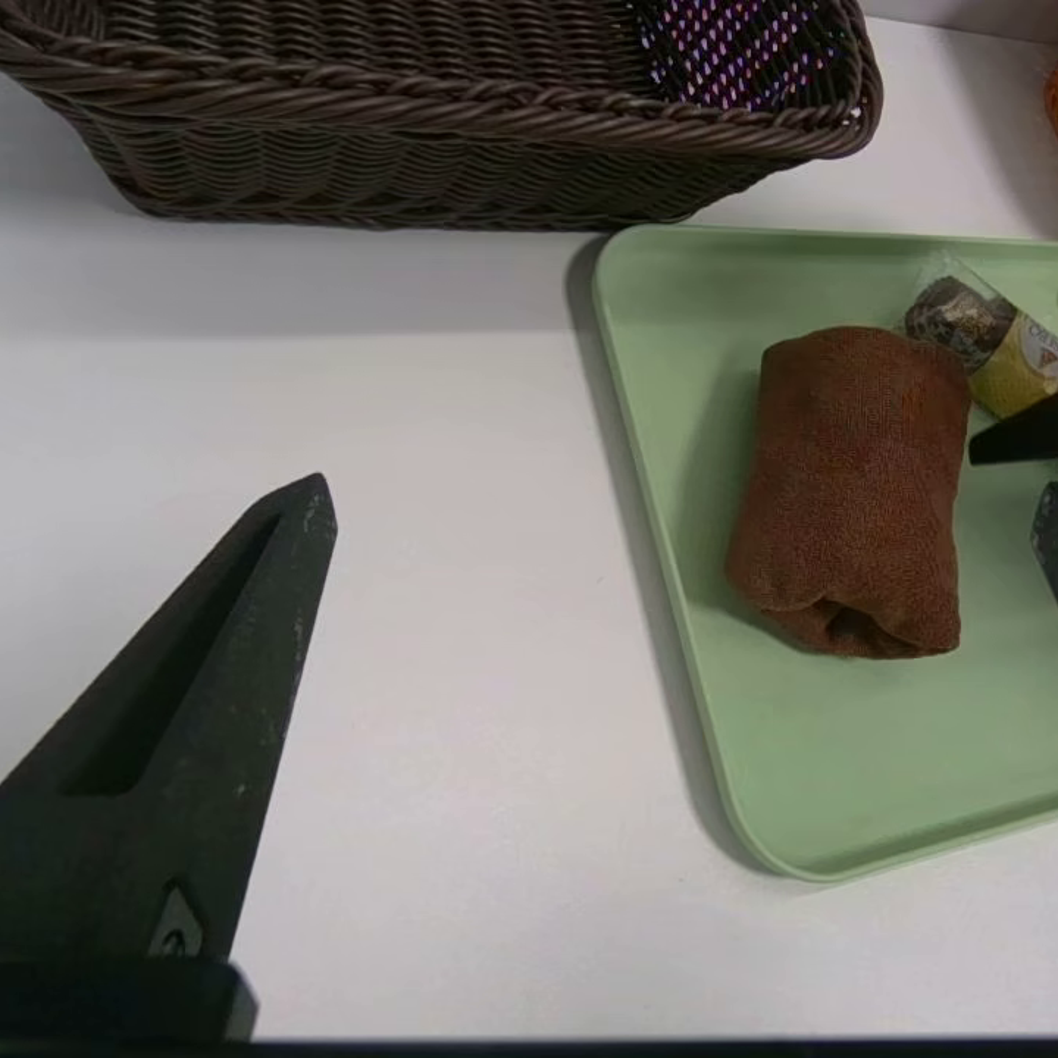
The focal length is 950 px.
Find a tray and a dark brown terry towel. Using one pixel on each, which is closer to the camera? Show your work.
Tray: at (885, 758), depth ~ 35.1 cm
Dark brown terry towel: at (839, 553), depth ~ 31.5 cm
Comparison: 31.5 < 35.1
Closer: dark brown terry towel
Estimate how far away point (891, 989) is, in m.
0.32
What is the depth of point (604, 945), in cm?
29.5
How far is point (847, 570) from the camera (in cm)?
31.6
